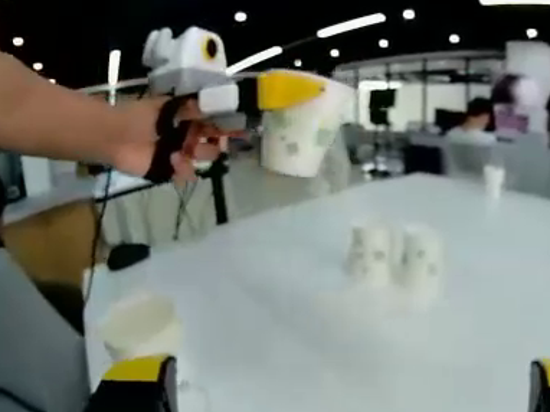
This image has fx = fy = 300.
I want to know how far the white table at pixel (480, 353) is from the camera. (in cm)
approx. 23.5 cm

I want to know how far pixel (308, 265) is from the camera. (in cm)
approx. 48.5 cm

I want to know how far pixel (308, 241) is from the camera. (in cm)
approx. 58.7 cm

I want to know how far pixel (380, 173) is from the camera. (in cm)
approx. 485.3 cm

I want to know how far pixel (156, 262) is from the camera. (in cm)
approx. 55.6 cm

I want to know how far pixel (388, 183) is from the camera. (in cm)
approx. 99.3 cm

